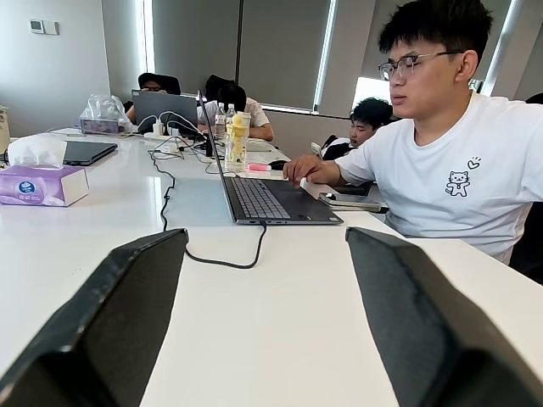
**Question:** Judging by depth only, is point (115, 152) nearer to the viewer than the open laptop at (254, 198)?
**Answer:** No

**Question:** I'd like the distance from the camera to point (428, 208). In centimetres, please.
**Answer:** The camera is 68.9 centimetres from point (428, 208).

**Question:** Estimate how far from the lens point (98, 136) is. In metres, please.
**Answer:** 1.218 metres, roughly.

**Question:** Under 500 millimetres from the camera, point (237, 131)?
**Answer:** No

